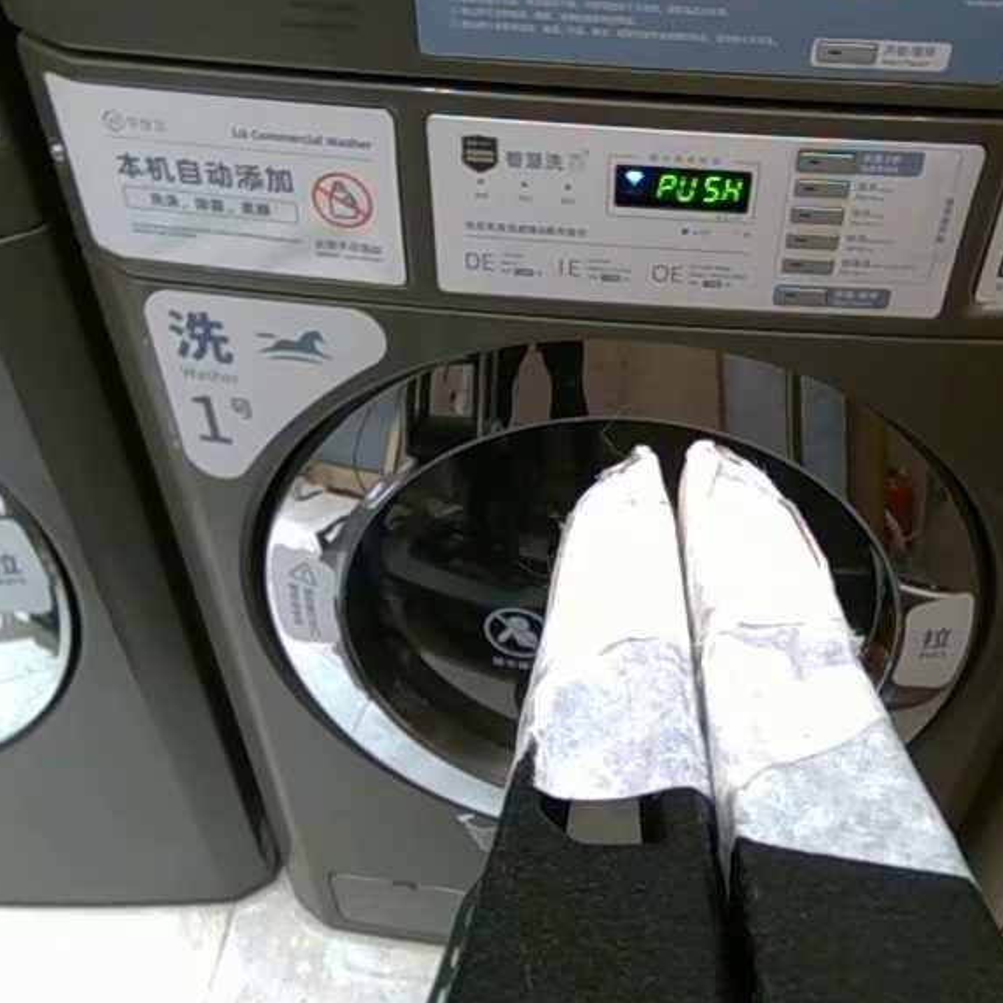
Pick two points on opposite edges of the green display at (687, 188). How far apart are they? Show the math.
Real size ≈ 7.0 cm
Edge pixels: (614, 185), (751, 192)
Apparent size = √((751 - 614)² + (192 - 185)²) = 137 px
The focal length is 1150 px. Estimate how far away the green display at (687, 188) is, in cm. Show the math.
Depth = focal length × real size / apparent size = 1150 × 7.0 / 137 = 58.8 cm
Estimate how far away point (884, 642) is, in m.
0.848
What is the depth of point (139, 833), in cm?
116.2
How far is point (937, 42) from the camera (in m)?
0.527
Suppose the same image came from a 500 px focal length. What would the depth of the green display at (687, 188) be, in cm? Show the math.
Depth = focal length × real size / apparent size = 500 × 7.0 / 137 = 25.5 cm
